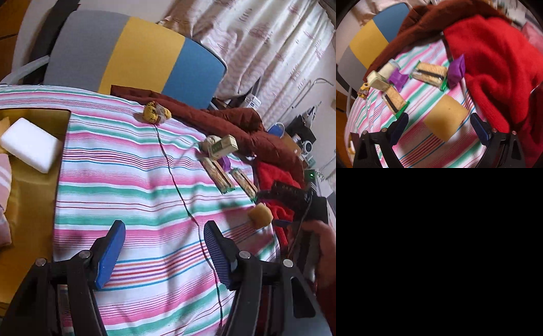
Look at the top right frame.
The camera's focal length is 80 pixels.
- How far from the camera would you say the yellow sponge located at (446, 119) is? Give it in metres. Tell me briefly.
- The yellow sponge located at (446, 119) is at a depth of 0.118 metres.
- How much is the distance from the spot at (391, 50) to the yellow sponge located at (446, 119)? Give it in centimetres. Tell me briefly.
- Between the spot at (391, 50) and the yellow sponge located at (446, 119), the distance is 29.6 centimetres.
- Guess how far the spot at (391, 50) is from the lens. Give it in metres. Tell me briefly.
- The spot at (391, 50) lies at roughly 0.232 metres from the camera.
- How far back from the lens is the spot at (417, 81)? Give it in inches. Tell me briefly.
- Along the camera's viewing axis, the spot at (417, 81) is 8.1 inches out.
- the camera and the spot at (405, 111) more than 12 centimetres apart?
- Yes
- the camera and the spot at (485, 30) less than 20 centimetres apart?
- Yes
